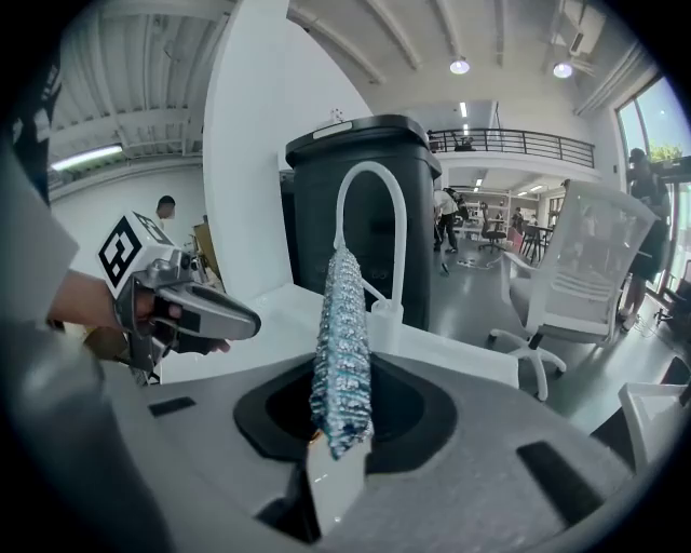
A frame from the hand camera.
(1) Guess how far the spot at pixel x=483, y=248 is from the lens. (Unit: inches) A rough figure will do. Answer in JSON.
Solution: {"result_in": 122}
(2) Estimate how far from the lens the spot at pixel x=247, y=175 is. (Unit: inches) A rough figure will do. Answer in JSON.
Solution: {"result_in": 17}
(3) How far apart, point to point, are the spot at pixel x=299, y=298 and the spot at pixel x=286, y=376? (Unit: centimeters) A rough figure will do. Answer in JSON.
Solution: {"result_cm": 48}
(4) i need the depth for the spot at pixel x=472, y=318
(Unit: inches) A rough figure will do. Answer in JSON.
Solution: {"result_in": 56}
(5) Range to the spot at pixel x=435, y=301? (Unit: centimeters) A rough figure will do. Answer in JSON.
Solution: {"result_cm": 173}
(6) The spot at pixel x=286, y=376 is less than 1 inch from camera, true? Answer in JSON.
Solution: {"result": false}
